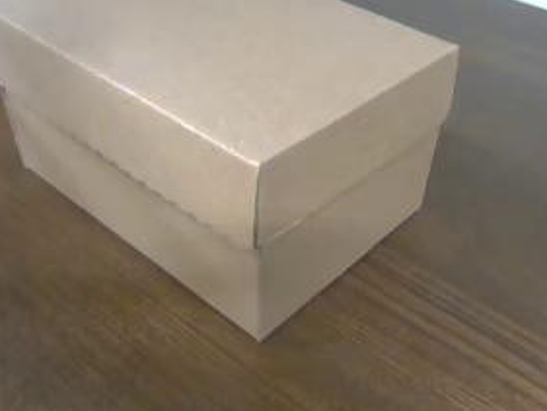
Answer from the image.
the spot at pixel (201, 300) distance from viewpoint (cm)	31
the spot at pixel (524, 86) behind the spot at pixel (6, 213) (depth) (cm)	13
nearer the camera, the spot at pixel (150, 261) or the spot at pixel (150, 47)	spot at pixel (150, 47)
